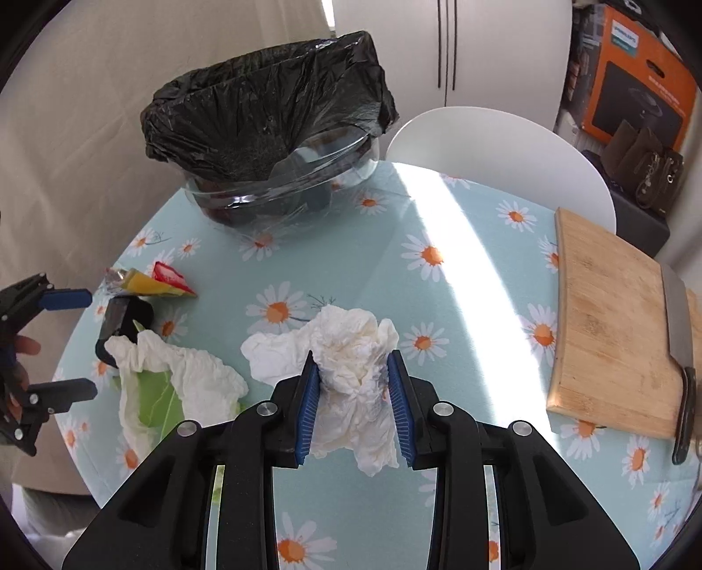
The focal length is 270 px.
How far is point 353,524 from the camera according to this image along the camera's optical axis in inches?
5.47

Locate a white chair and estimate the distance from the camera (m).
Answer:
(496, 144), 0.330 m

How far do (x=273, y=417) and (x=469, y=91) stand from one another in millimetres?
1256

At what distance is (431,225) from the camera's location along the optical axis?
276 mm

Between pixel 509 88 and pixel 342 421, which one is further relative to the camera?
pixel 509 88

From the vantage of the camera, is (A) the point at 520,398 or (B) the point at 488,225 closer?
(A) the point at 520,398

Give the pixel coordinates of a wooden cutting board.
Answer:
(614, 324)

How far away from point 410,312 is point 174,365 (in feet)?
0.646

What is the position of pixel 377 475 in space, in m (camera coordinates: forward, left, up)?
(0.159, -0.019, -0.130)

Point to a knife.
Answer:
(678, 324)

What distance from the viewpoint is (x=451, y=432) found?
6.6 cm

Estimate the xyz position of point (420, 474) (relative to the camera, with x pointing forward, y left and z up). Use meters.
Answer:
(0.156, -0.049, -0.129)

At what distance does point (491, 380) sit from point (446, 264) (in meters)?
0.116

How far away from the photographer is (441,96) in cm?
89.3

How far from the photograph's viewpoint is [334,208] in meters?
0.279

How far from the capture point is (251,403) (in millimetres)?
195

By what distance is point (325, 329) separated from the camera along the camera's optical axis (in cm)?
12.4

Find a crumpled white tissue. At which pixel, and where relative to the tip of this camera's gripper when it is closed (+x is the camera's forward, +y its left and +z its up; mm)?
[347, 333], offset (-13, 2, 19)

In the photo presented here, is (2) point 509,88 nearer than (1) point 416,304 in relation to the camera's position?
No

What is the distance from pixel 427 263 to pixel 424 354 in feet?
0.296

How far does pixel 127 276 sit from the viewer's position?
0.183 m
